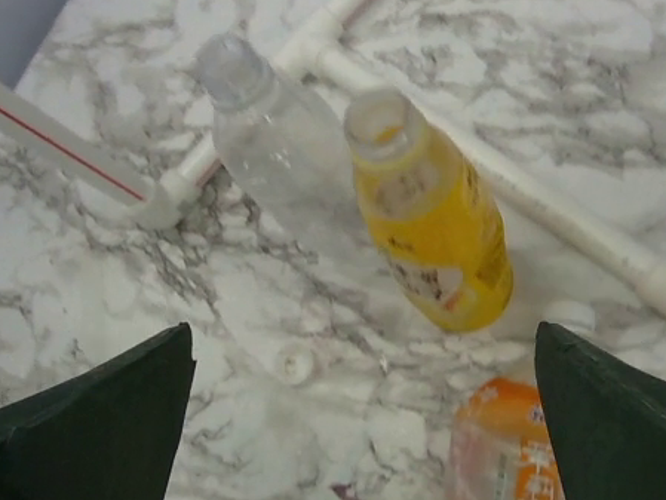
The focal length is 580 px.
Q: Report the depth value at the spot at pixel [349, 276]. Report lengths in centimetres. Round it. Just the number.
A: 43
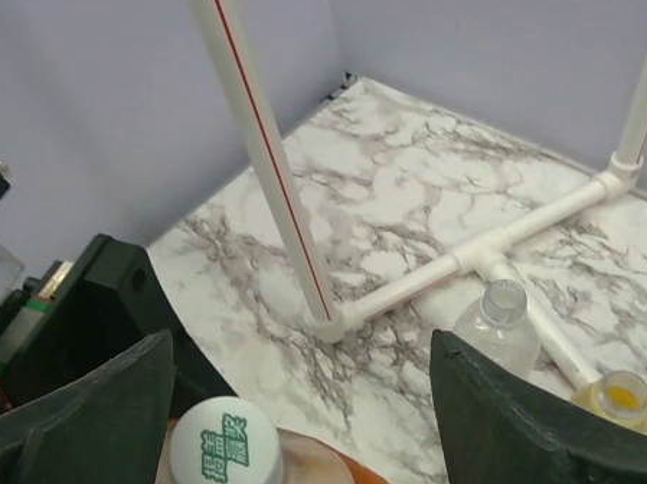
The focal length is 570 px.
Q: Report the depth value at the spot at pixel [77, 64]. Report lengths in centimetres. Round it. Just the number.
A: 61
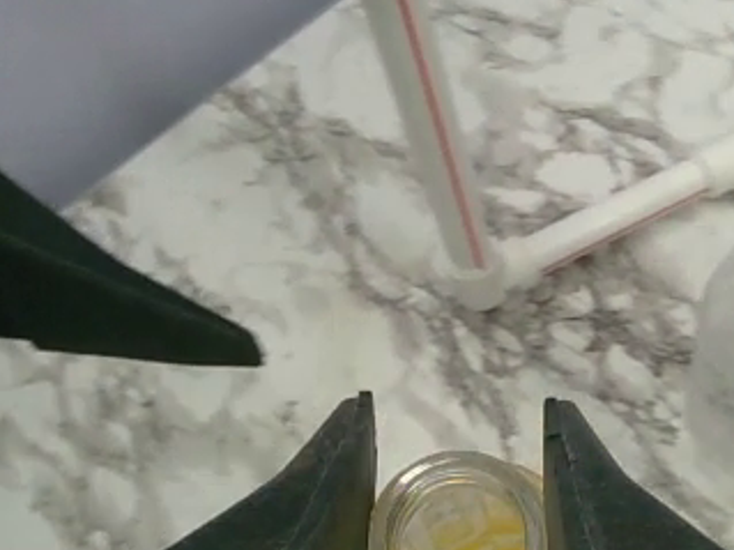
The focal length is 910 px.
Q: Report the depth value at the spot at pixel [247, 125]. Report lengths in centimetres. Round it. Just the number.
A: 68
